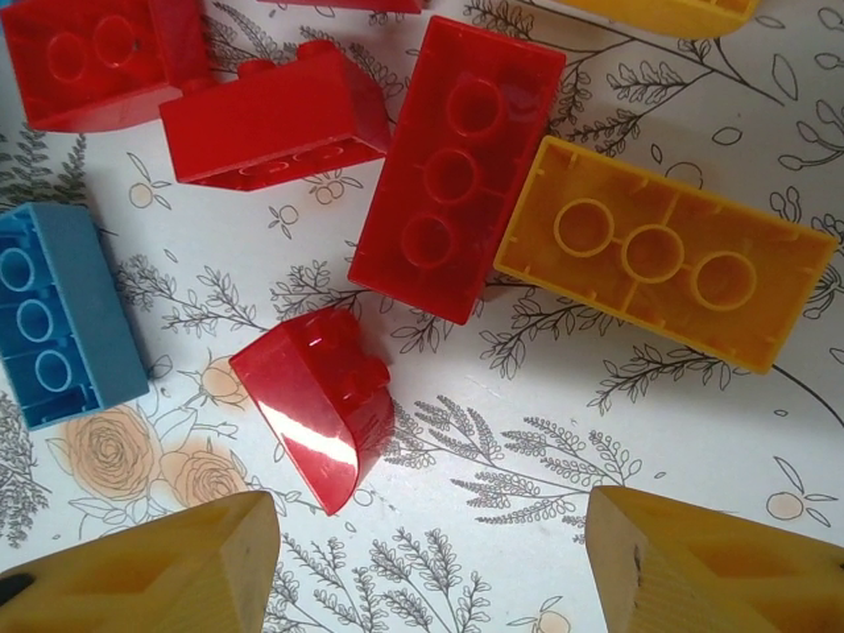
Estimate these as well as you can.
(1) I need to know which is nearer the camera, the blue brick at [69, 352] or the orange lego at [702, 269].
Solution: The orange lego
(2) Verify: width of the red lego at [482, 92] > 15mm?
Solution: Yes
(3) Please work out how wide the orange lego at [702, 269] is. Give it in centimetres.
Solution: 3.1cm
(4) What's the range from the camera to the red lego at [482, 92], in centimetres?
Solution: 11.6cm
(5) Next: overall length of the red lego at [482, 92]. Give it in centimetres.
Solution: 6.3cm
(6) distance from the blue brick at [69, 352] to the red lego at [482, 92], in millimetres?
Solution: 141mm
